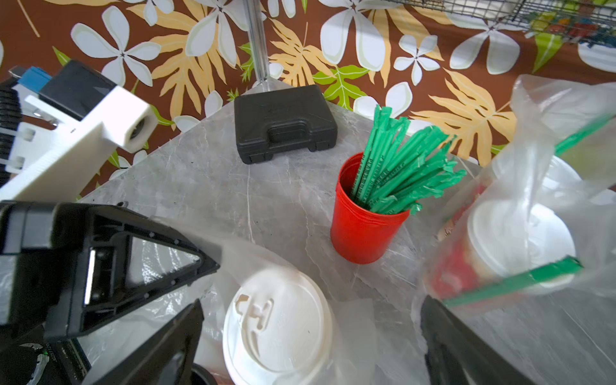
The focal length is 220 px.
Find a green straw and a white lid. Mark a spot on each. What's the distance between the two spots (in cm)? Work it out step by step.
Green straw: pixel (518, 282), depth ≈ 19.1 cm
White lid: pixel (277, 332), depth ≈ 16.0 cm
Gap across the image ≈ 21.1 cm
Depth gap = 19.1 − 16.0 = 3.1 cm
Distance = √(gap across the image² + depth gap²) = √(21.1² + 3.1²) = 21.3 cm
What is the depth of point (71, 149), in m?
0.121
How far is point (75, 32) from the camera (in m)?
0.394
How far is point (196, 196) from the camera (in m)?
0.467
